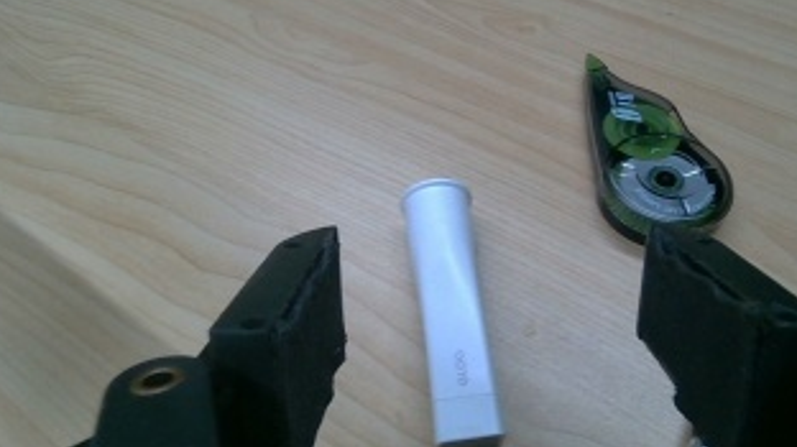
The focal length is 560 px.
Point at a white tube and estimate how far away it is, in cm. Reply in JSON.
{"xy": [453, 312], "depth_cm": 17.3}
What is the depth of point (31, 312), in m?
0.199
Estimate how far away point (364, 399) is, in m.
0.179
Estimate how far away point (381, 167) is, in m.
0.235
